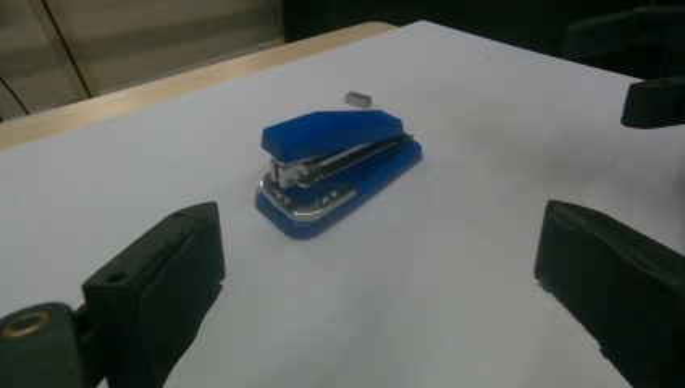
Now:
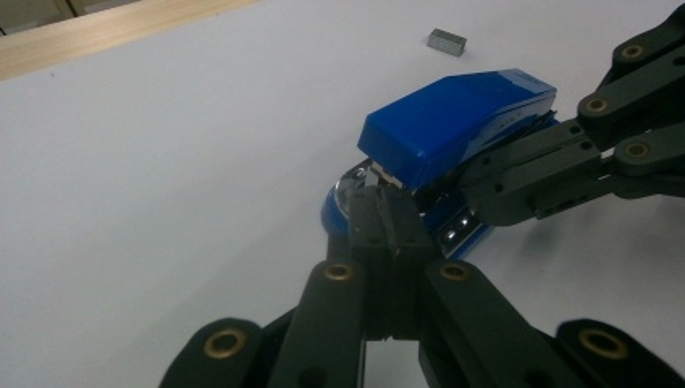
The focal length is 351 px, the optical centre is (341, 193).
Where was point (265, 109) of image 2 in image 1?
[226, 144]
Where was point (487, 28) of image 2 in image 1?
[390, 89]
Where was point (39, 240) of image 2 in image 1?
[79, 217]
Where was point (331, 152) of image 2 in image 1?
[267, 167]
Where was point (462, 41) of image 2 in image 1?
[368, 98]
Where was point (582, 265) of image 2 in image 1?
[417, 221]
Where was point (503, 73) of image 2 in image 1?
[361, 110]
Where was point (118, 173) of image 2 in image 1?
[128, 182]
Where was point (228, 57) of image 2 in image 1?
[205, 114]
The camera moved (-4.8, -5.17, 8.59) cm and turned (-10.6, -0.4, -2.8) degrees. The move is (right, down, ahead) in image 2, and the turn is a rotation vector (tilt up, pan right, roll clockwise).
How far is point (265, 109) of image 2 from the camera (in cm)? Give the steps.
In image 1: (226, 144)
Lens distortion: small
Corrected for the turn = (226, 144) rotated by (10.6, 0.4, 2.8) degrees = (228, 70)
Parallax in y = 70 - 109 = -39 px
Pixels from centre = 70 - 193 = -123 px
Depth = (focal length × move down - pixels from centre × move ahead) / parallax = (351 × (-5.17) - (-123) × 8.59) / (-39) = (-1814.67 - (-1056.57)) / (-39) = -758.1 / (-39) = 19.4 cm
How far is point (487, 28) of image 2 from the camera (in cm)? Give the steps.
In image 1: (390, 89)
Lens distortion: small
Corrected for the turn = (390, 89) rotated by (10.6, 0.4, 2.8) degrees = (403, 16)
Parallax in x = 403 - 487 = -84 px
Pixels from centre = 403 - 341 = 62 px
Depth = (focal length × move right - pixels from centre × move ahead) / parallax = (351 × (-4.8) - 62 × 8.59) / (-84) = (-1684.8 - 532.58) / (-84) = -2217.38 / (-84) = 26.4 cm
